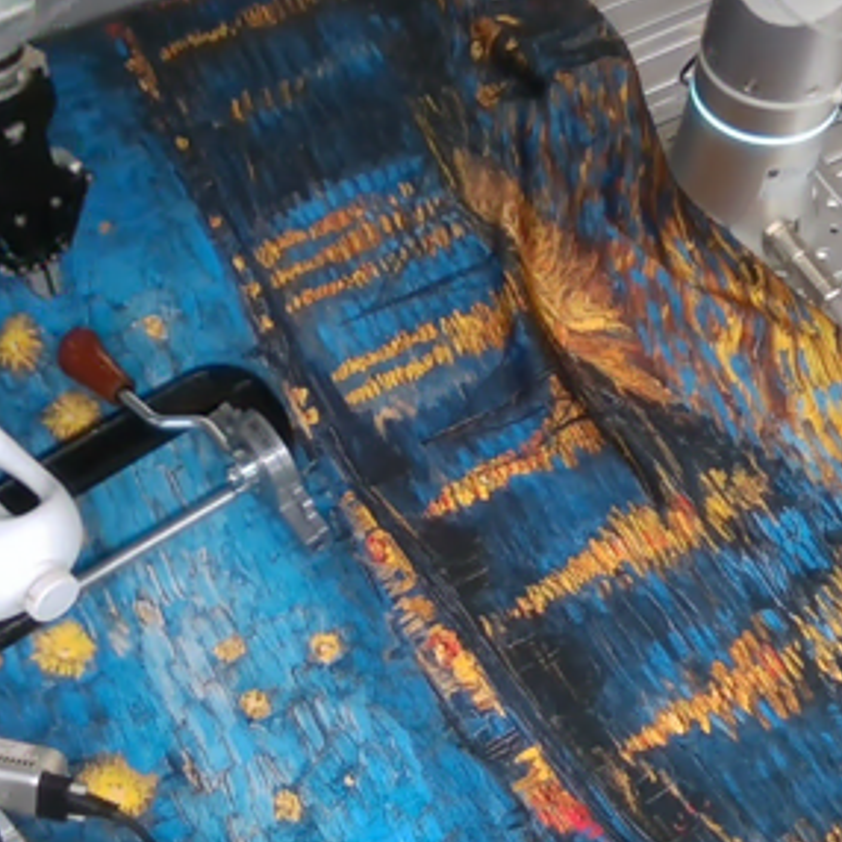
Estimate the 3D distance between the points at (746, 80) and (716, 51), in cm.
3.4
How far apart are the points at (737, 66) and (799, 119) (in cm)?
7.1
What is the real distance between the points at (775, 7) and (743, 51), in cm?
5.4
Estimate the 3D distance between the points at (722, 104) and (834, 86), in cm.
8.7
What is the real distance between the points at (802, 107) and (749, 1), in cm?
10.8
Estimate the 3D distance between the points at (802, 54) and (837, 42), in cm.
2.7
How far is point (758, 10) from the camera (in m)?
1.003
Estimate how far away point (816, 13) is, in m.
0.984
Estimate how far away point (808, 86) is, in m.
1.051
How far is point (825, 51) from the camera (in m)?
1.020
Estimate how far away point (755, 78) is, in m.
1.052
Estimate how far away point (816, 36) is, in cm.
100.5
